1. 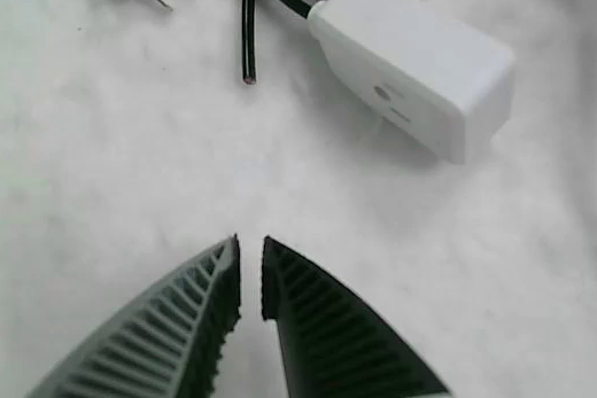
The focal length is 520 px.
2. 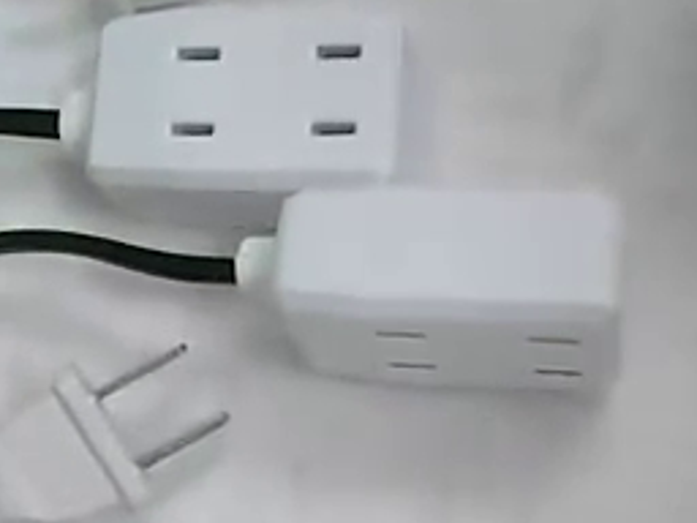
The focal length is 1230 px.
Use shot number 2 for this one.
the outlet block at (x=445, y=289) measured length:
1.8 inches
